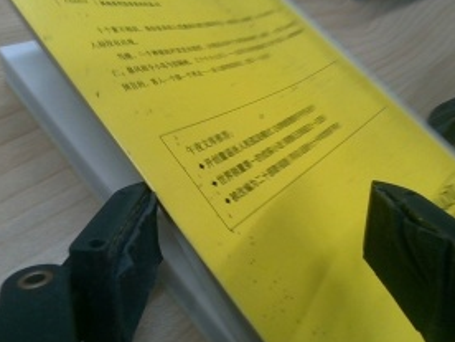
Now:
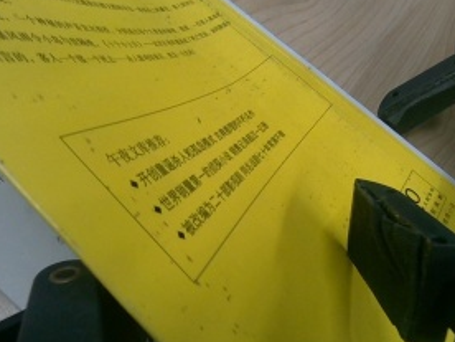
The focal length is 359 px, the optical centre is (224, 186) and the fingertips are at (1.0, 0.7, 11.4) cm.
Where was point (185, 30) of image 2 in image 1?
[264, 36]
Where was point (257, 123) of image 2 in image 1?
[315, 116]
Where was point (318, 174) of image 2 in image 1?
[364, 162]
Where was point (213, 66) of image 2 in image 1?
[283, 68]
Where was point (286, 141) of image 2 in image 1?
[339, 132]
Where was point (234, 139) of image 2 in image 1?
[290, 131]
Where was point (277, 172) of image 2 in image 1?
[323, 159]
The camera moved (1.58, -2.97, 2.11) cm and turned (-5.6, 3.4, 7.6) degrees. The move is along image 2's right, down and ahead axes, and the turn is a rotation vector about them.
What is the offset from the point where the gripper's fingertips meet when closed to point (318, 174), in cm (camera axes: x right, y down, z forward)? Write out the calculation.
In image 1: (364, 162)
Lens distortion: small
With the camera's turn undone = (364, 162) rotated by (5.6, -3.4, -7.6) degrees = (335, 110)
Shift in y = 110 - 174 = -64 px
Pixels from centre = 110 - 186 = -76 px
Depth = (focal length * move down - pixels from centre * move ahead) / shift = (359 * (-2.97) - (-76) * 2.11) / (-64) = (-1066.23 - (-160.36)) / (-64) = -905.87 / (-64) = 14.2 cm
Right of the camera = (x - centre x) * depth / focal length = (318 - 224) * 14.2 / 359 = 3.7 cm
Down from the camera = (y - centre y) * depth / focal length = (174 - 186) * 14.2 / 359 = -0.5 cm
Offset = (right, down, depth) - fingertips = (3.7, -0.5, 14.2) - (1.0, 0.7, 11.4) = (2.7, -1.2, 2.8) cm
Between the fingers? no
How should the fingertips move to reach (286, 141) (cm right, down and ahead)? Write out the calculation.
In image 1: (339, 132)
Lens distortion: small
With the camera's turn undone = (339, 132) rotated by (5.6, -3.4, -7.6) degrees = (308, 83)
Shift in y = 83 - 141 = -58 px
Pixels from centre = 83 - 186 = -103 px
Depth = (focal length * move down - pixels from centre * move ahead) / shift = (359 * (-2.97) - (-103) * 2.11) / (-58) = (-1066.23 - (-217.33)) / (-58) = -848.9 / (-58) = 14.6 cm
Right of the camera = (x - centre x) * depth / focal length = (286 - 224) * 14.6 / 359 = 2.5 cm
Down from the camera = (y - centre y) * depth / focal length = (141 - 186) * 14.6 / 359 = -1.8 cm
Offset = (right, down, depth) - fingertips = (2.5, -1.8, 14.6) - (1.0, 0.7, 11.4) = (1.5, -2.5, 3.2) cm
Between the fingers? no
